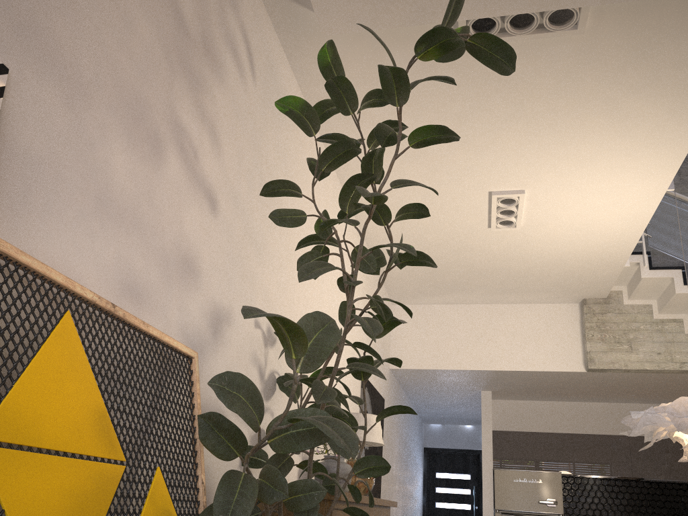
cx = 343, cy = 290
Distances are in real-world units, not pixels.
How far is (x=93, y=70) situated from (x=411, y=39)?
205cm

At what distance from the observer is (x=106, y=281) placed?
5.82 ft

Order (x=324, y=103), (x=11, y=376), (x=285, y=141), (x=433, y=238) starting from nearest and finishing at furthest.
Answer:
(x=11, y=376)
(x=324, y=103)
(x=285, y=141)
(x=433, y=238)

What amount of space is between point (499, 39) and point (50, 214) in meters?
1.57

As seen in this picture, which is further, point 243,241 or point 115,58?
point 243,241

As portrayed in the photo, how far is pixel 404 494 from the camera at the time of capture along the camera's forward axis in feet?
27.6

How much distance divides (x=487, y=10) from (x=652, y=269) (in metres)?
4.04

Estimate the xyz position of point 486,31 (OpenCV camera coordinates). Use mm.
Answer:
(756, -1381, 3165)

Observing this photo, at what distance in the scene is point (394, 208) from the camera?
512cm

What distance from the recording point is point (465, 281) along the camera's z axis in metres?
6.59

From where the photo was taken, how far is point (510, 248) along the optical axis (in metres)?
5.72

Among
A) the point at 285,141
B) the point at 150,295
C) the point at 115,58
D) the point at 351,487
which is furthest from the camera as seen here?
the point at 285,141

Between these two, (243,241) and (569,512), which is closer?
(243,241)

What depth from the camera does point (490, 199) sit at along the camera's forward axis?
4864mm

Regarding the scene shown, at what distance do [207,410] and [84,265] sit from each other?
948mm

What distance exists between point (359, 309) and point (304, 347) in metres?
1.00

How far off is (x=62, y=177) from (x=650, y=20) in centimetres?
295

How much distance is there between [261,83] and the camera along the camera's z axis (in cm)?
306

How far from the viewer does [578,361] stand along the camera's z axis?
22.3ft

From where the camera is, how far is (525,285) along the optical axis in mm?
6607

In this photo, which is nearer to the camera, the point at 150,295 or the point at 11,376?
the point at 11,376

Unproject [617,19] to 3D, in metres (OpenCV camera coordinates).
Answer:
(1.41, -1.40, 3.06)

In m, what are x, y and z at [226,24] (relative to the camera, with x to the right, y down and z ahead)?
(-0.52, -1.18, 2.64)
